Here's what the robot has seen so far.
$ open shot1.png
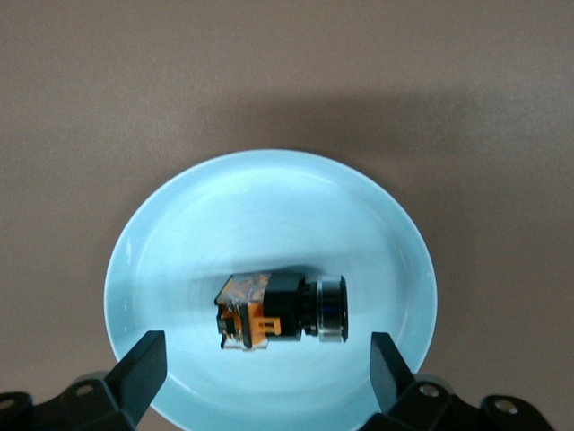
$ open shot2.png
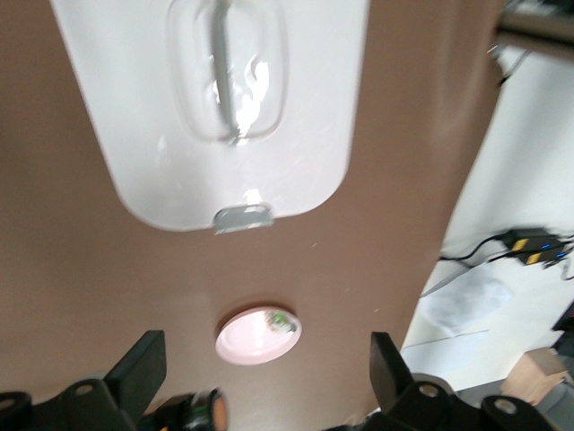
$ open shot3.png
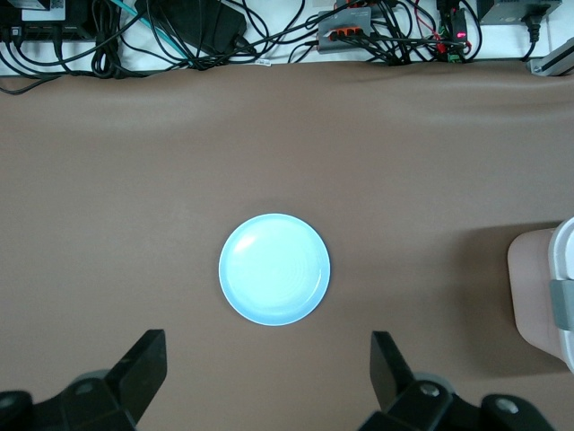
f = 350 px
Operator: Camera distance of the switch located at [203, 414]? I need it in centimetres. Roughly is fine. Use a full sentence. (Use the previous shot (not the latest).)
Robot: Along the camera's viewing axis, the switch located at [203, 414] is 26 centimetres out.
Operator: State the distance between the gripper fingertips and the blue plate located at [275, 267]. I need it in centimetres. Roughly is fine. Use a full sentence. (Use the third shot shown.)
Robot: From the end effector fingertips to the blue plate located at [275, 267] it is 43 centimetres.
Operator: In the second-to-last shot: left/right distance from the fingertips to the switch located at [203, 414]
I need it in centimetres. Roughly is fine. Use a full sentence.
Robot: Seen from the wrist camera, the switch located at [203, 414] is offset from the fingertips by 6 centimetres left.
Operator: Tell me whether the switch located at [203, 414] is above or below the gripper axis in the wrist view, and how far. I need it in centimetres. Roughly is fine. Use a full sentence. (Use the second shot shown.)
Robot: In the gripper's frame, the switch located at [203, 414]'s up/down displacement from the approach line is 10 centimetres down.
